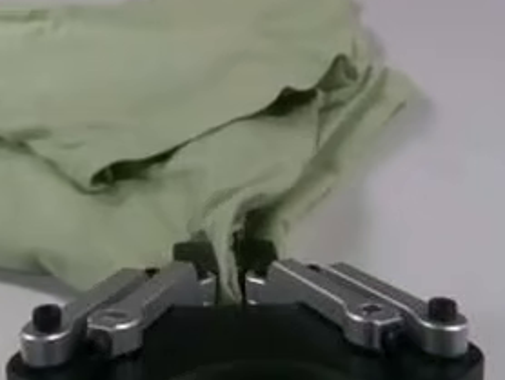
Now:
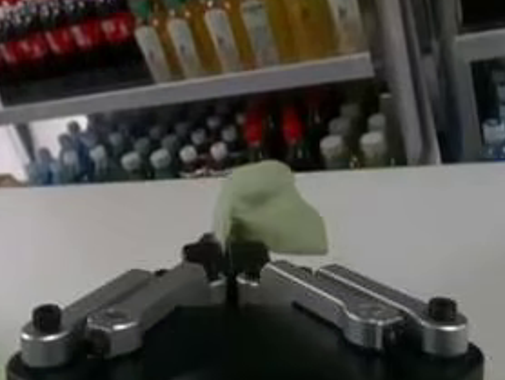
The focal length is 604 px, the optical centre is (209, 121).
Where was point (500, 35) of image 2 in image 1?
out of view
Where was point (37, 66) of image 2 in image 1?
out of view
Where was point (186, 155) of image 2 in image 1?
hidden
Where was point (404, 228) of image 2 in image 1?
[266, 0]
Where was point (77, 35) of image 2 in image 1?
out of view
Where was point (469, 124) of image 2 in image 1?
hidden
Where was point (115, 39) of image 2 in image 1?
out of view
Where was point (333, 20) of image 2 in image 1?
out of view
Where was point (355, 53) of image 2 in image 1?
out of view
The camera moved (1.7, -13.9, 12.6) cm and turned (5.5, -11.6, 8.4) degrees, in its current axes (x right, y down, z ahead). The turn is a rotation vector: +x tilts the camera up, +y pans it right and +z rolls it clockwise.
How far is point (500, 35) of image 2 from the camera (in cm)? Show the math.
Same point in image 1: out of view, so can't triangulate
Depth by eye ≈ 80.3 cm
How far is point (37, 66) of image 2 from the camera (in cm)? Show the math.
Same point in image 1: out of view, so can't triangulate
Depth by eye ≈ 123.6 cm
